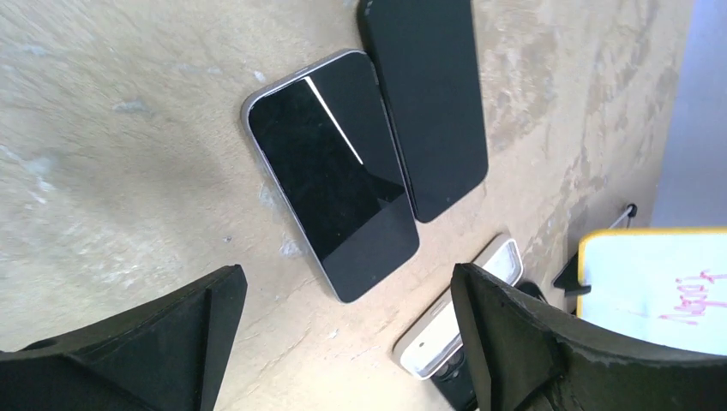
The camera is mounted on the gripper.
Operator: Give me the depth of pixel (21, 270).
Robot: 14.2 centimetres
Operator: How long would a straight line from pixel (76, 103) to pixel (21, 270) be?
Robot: 7.0 centimetres
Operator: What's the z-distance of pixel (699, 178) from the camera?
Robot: 50.8 centimetres
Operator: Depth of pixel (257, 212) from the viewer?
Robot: 18.9 centimetres
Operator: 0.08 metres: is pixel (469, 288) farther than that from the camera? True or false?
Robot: True
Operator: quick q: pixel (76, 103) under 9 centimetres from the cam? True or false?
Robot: False
